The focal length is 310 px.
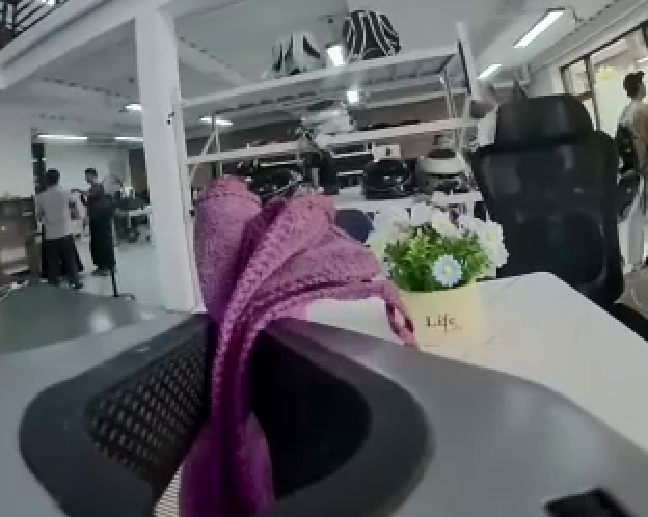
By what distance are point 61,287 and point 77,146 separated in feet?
7.74

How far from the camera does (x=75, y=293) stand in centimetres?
276.7

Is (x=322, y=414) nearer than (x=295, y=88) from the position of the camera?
Yes

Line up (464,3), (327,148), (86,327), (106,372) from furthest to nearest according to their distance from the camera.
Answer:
(464,3) → (86,327) → (327,148) → (106,372)

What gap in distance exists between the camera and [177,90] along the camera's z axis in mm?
1917

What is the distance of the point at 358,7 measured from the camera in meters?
2.38

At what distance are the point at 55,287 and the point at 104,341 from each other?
4090 millimetres

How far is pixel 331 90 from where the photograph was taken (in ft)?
6.98

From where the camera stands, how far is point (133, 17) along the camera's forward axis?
1.60 m

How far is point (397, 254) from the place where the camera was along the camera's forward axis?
17.13 inches

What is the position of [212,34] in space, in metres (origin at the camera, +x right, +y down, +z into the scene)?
(-1.091, -2.342, 2.595)

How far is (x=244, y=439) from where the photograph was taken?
113 millimetres

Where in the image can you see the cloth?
(252, 316)

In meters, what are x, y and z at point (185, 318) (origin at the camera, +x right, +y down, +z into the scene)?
(-0.044, 0.022, 0.100)

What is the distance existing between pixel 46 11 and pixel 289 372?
14.420 feet

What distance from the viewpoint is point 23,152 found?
3011 mm

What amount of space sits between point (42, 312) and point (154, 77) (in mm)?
2393

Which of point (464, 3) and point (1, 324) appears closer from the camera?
point (1, 324)
